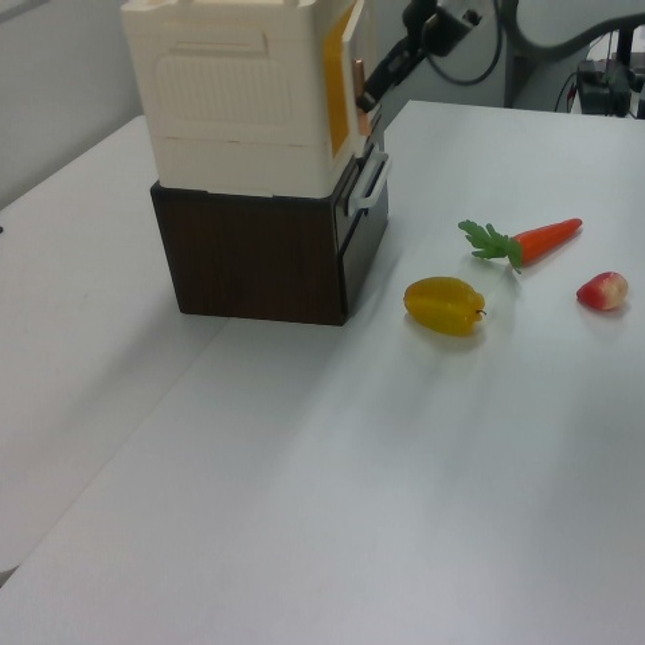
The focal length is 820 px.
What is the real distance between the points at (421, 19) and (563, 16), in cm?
20.6
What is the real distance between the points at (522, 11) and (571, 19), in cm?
5.1
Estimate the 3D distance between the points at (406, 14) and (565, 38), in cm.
23.1
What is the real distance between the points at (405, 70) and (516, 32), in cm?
20.5
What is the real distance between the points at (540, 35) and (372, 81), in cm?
25.7
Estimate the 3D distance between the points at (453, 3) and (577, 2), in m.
0.172
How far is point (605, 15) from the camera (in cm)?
81.6
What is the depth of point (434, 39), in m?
0.970
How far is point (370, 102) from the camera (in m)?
1.053
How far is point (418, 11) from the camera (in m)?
0.961
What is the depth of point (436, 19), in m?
0.961
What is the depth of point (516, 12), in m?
0.833
